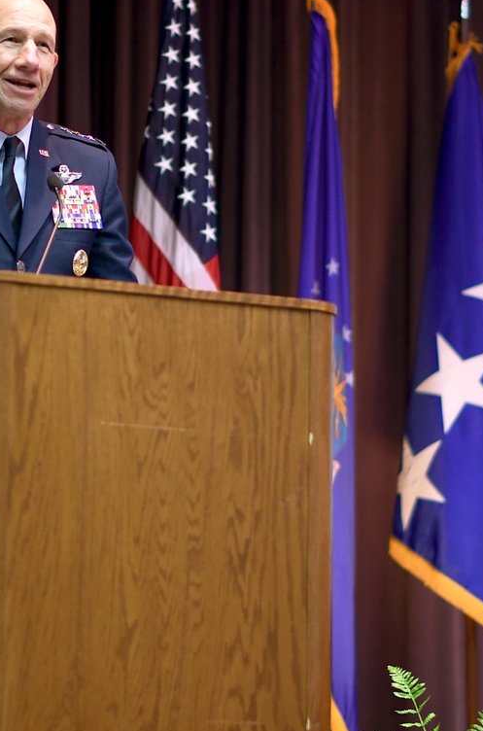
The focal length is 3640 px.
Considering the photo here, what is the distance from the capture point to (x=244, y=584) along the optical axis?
4.54 metres

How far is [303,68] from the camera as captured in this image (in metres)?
11.0

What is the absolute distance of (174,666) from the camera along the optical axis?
4430 mm

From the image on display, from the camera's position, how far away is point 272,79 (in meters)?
11.0

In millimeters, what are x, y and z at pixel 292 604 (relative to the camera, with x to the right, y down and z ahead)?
(64, 301, 4606)

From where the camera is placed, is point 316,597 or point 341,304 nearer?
point 316,597

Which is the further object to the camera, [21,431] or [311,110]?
[311,110]

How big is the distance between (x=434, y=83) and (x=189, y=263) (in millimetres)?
1736

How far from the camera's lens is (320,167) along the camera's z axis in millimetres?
10173

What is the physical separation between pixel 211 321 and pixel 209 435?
15 centimetres

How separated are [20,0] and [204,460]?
1.52m

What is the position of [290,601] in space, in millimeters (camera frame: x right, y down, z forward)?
(61, 297, 4606)

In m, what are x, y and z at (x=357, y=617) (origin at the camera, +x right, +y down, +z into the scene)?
(0.34, 0.74, 10.67)

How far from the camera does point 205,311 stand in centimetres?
459

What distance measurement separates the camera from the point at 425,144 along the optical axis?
1108cm

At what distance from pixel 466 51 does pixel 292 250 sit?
0.90 m

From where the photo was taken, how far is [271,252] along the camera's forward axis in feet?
35.9

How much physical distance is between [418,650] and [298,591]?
5886 mm

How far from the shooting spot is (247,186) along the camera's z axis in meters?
10.7

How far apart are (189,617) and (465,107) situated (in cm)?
602

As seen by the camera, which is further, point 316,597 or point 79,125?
point 79,125
